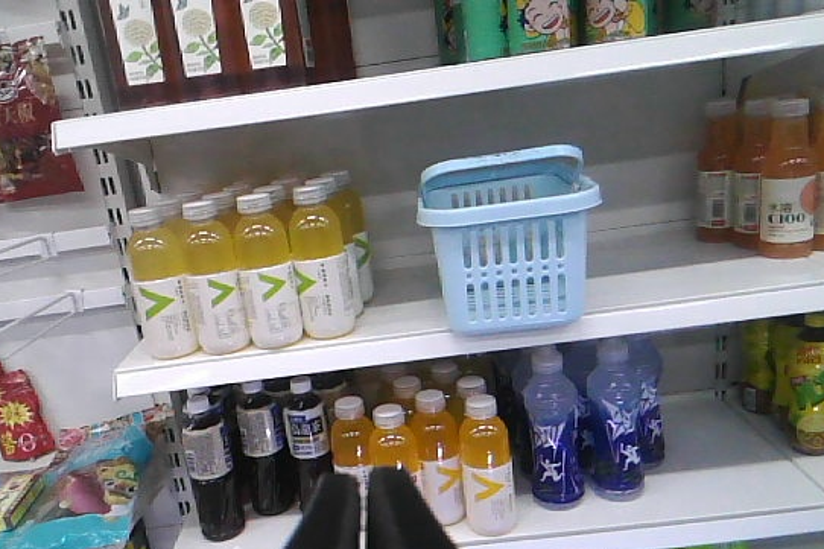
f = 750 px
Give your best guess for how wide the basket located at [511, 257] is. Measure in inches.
Around 6.4in
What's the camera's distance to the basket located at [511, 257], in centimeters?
Around 81.3cm
